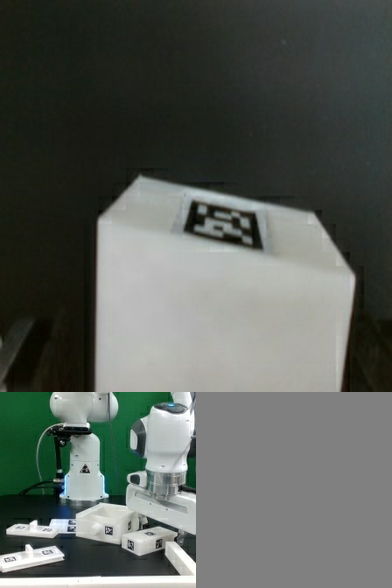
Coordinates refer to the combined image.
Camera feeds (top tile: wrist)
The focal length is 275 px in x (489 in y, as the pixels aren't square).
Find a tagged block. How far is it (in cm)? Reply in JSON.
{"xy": [219, 298], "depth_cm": 6.5}
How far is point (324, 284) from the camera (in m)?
0.06
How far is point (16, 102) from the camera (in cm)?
9.5
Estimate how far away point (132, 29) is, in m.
0.09
